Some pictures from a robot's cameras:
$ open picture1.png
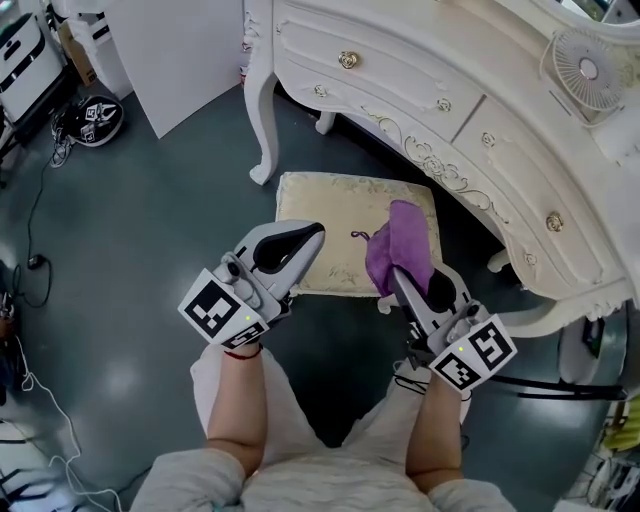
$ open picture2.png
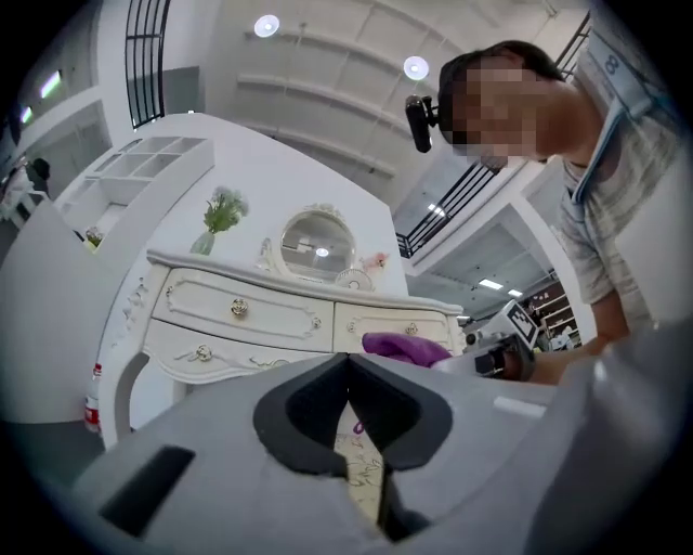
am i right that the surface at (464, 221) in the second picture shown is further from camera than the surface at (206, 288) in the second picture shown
yes
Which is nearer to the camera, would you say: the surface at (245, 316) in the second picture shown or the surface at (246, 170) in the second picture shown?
the surface at (245, 316) in the second picture shown
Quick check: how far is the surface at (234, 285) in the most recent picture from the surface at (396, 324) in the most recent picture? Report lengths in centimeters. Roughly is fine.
40 centimeters
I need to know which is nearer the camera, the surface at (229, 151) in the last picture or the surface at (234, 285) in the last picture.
the surface at (234, 285) in the last picture
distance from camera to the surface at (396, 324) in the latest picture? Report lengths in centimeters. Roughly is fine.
41 centimeters
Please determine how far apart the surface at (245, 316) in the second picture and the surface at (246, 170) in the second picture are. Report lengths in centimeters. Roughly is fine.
137 centimeters
